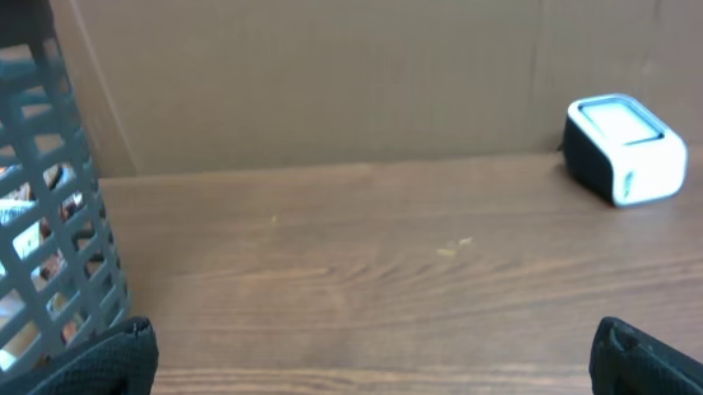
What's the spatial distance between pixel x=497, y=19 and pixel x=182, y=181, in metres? 0.518 metres
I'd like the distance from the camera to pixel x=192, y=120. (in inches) 26.2 inches
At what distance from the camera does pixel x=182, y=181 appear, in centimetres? 65.9 centimetres
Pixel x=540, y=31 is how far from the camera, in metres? 0.532 metres
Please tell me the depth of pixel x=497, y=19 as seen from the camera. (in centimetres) 53.3 centimetres
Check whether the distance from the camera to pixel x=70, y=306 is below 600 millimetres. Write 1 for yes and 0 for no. 1
